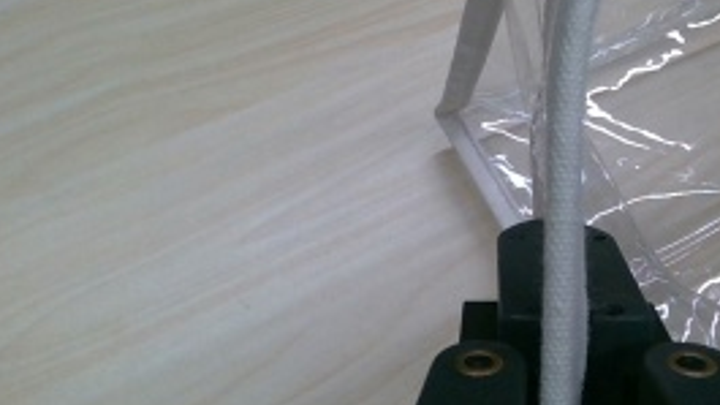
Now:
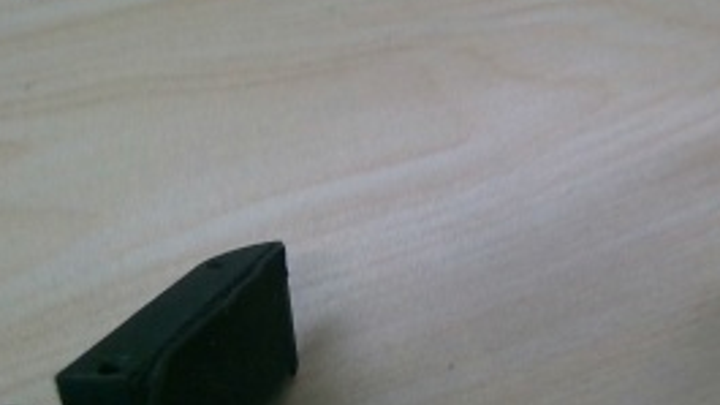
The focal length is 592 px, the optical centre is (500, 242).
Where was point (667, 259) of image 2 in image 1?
out of view
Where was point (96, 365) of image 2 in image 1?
on the gripper
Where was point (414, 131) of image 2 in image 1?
out of view
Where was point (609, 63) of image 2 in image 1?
out of view
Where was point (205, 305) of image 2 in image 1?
on the gripper
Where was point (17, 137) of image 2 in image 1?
out of view
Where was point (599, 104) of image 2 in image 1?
out of view
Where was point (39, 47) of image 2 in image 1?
out of view
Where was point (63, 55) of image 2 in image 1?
out of view
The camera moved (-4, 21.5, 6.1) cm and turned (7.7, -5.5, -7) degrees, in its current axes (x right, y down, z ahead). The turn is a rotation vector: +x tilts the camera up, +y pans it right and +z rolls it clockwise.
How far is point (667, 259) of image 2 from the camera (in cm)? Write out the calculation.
Same point in image 1: out of view, so can't triangulate
Estimated depth ~ 11.3 cm
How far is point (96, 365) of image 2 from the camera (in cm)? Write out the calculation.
Same point in image 1: it moves with the camera, so can't triangulate
Estimated depth ~ 6.0 cm
